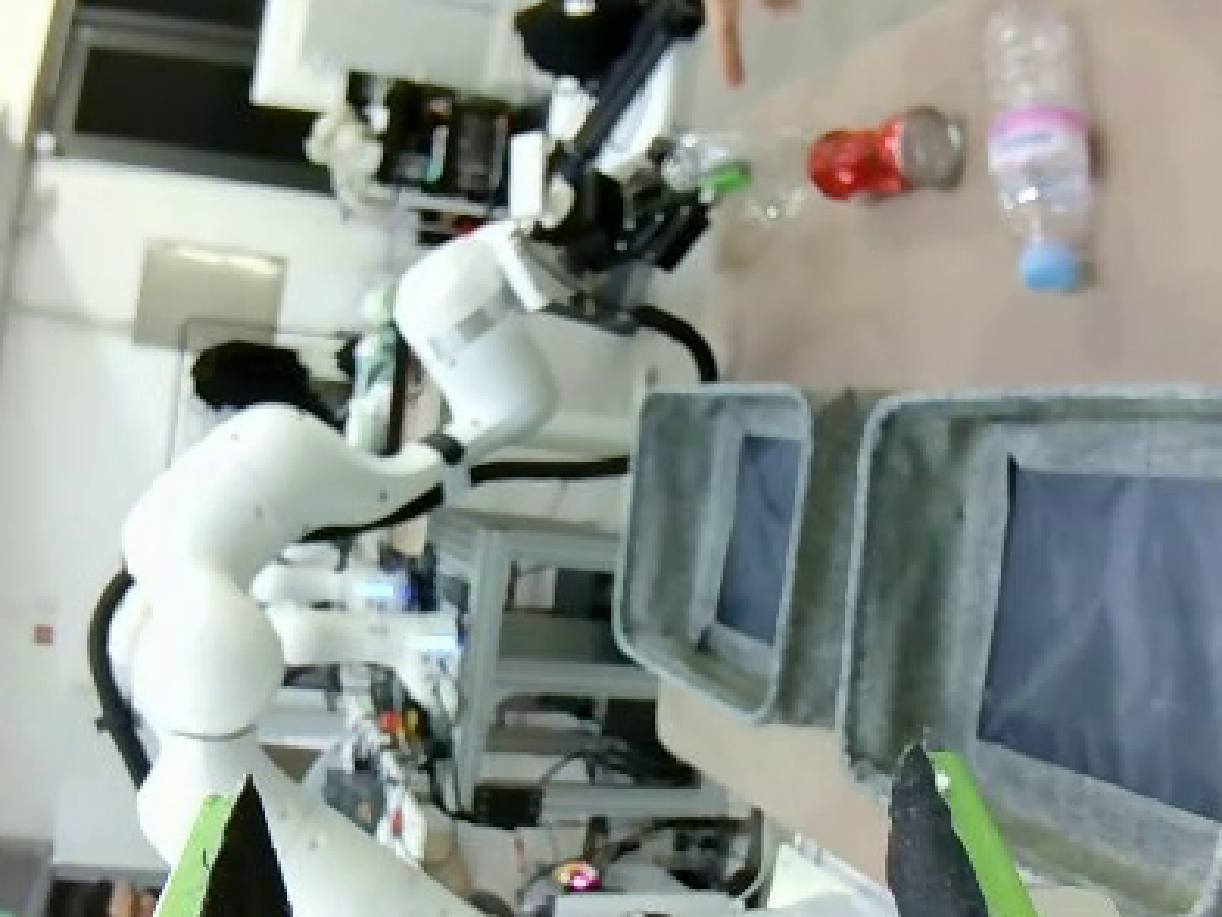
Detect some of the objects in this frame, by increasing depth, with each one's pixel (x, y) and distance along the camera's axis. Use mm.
- clear plastic bottle: [1039, 148], 558 mm
- red soda can: [921, 148], 680 mm
- clear plastic bottle: [768, 173], 954 mm
- gray fabric basket: [684, 475], 966 mm

